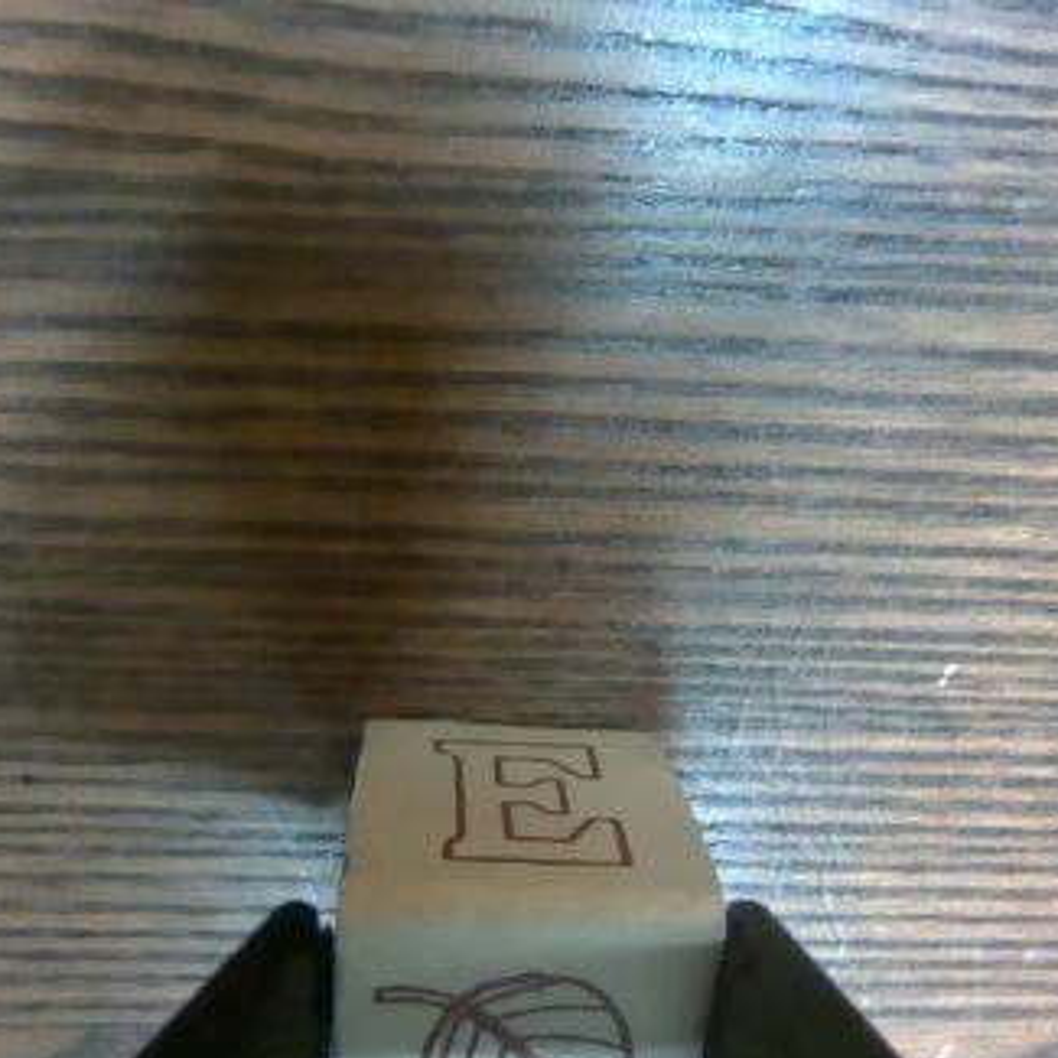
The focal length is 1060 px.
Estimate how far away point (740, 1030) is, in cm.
8.0
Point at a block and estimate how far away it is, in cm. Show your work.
Position in the image: (535, 906)
Edges: (336, 944), (716, 961)
Apparent size = √((716 − 336)² + (961 − 944)²) = 380 px
Physical size ≈ 3.0 cm
Distance = focal length × physical size ÷ apparent size = 1060 × 3.0 ÷ 380 = 8.4 cm
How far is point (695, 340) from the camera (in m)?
0.10
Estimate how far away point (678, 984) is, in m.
0.08
